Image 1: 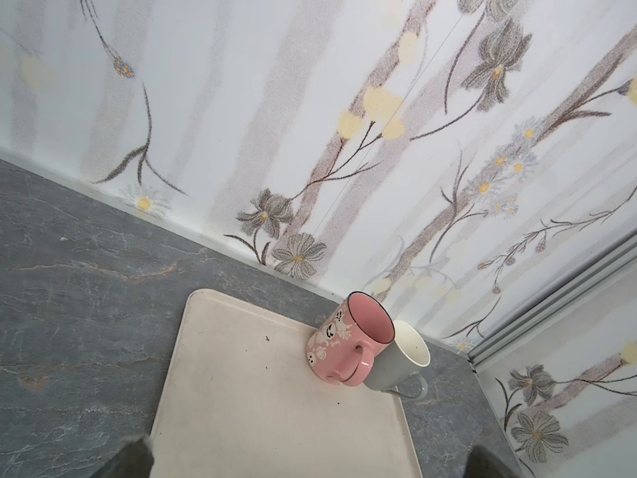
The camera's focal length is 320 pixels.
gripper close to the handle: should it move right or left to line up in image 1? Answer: right
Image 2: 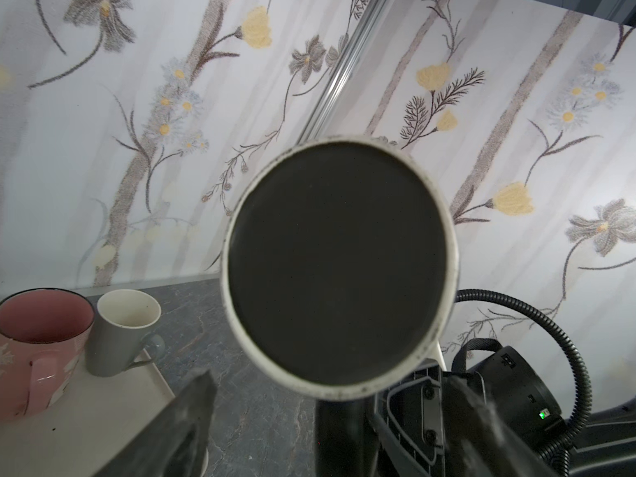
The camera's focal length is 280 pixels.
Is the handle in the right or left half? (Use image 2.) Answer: left
